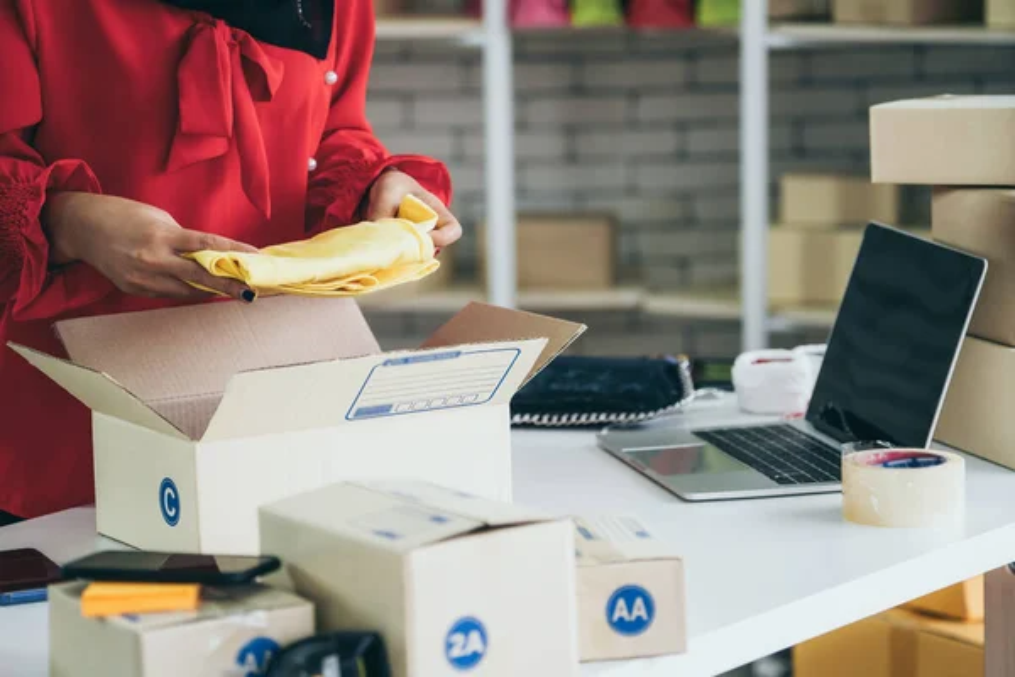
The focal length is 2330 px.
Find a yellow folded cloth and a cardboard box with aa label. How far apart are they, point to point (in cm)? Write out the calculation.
Yellow folded cloth: at (339, 256), depth: about 181.8 cm
Cardboard box with aa label: at (628, 591), depth: about 158.5 cm
Offset across the image: about 31.8 cm
Depth offset = 181.8 - 158.5 = 23.3 cm
Total distance = sqrt(offset across the image^2 + depth offset^2) = sqrt(31.8^2 + 23.3^2) = 39.4 cm
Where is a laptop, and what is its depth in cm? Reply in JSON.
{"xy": [850, 383], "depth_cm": 218.2}
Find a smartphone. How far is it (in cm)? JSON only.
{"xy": [170, 567], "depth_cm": 150.5}
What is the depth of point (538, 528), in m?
1.498
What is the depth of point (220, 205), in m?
2.151
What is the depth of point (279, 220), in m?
2.223
